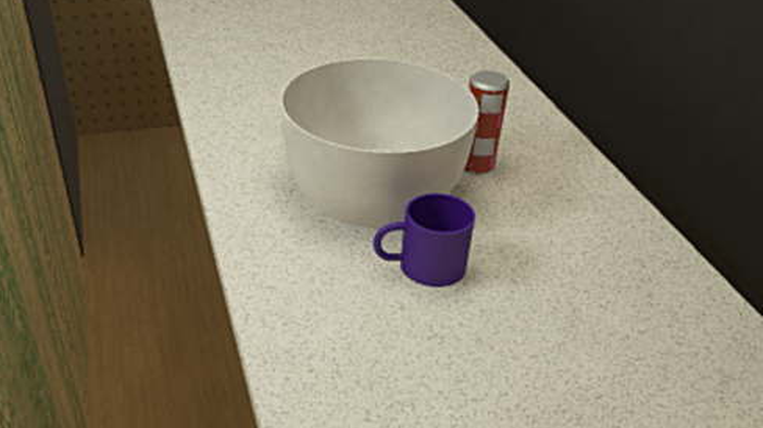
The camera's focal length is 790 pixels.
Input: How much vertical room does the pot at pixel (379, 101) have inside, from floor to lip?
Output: 0.124 metres
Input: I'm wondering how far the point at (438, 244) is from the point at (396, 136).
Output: 0.307 metres
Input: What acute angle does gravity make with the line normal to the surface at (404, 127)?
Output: 71°
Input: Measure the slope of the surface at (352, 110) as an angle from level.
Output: 77°
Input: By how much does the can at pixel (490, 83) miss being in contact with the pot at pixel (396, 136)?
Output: 0.010 metres
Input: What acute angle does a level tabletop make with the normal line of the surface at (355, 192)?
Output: 10°
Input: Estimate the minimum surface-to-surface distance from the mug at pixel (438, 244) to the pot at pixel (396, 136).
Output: 0.019 metres
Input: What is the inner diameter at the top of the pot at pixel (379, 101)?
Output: 0.241 metres
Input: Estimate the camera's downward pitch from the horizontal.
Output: 35°
